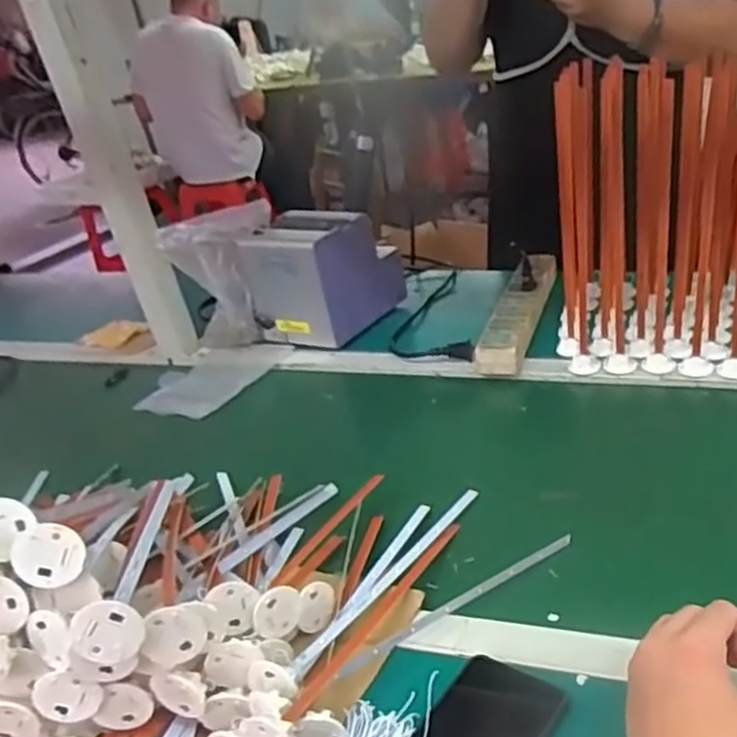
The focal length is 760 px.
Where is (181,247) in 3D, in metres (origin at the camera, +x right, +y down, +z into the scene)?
(-0.230, -0.144, 1.071)

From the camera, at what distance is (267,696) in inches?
18.23

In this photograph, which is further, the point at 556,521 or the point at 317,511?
the point at 317,511

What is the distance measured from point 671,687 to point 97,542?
1.405 ft

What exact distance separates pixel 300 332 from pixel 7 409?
0.390 metres

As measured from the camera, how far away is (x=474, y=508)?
68.2 cm

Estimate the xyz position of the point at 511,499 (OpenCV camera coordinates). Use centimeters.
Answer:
(13.2, 12.1, 68.1)

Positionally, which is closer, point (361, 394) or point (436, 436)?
point (436, 436)

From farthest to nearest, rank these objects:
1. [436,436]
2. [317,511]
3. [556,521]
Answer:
[436,436] > [317,511] > [556,521]

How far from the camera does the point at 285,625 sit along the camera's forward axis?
53.8 centimetres

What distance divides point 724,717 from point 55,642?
399mm

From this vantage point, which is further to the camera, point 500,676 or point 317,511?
point 317,511

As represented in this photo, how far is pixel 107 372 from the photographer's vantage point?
1.139 metres

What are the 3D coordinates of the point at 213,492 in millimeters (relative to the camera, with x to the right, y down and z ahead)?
(-149, 126, 772)

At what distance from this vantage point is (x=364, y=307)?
1.077m

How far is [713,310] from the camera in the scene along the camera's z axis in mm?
847

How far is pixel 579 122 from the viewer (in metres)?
0.859

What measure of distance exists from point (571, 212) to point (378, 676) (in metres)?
0.583

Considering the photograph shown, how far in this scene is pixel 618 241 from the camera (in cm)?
86.9

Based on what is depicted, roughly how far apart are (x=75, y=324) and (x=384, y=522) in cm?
112.6

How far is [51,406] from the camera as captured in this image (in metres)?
1.064

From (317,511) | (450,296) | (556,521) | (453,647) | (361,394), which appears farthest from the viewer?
(450,296)

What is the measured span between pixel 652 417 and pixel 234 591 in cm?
48.0
